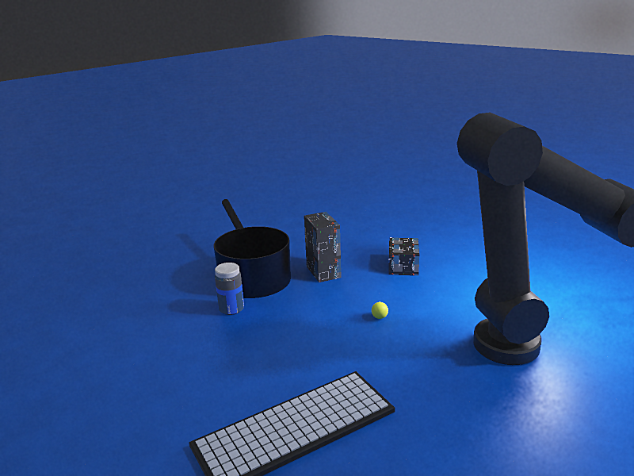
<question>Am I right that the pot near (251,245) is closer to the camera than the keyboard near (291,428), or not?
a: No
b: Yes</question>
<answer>a: No</answer>
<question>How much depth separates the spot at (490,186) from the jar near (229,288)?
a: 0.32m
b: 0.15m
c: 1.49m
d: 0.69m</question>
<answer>a: 0.32m</answer>
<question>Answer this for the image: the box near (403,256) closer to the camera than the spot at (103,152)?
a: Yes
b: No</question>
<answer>a: Yes</answer>
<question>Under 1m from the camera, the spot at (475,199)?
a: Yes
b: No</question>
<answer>b: No</answer>
